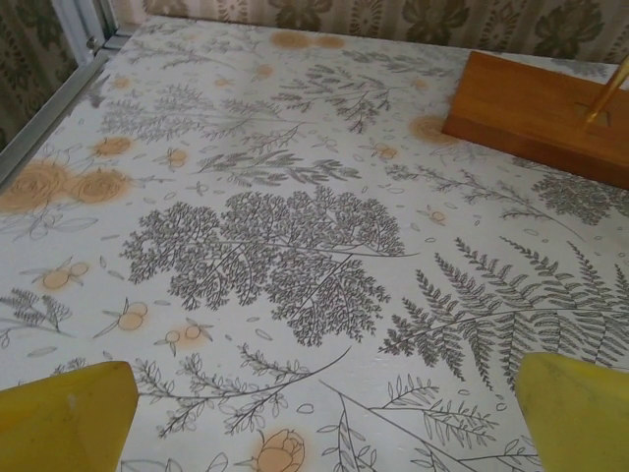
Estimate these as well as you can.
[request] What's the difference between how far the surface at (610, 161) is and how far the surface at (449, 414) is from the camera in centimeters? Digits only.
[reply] 10.2
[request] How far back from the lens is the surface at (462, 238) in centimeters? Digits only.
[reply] 23.1
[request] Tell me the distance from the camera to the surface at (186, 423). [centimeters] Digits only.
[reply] 15.5
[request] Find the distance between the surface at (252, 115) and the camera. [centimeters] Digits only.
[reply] 29.3
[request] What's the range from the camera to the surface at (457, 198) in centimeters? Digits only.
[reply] 25.3
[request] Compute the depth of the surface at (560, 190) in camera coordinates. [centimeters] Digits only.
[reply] 26.6
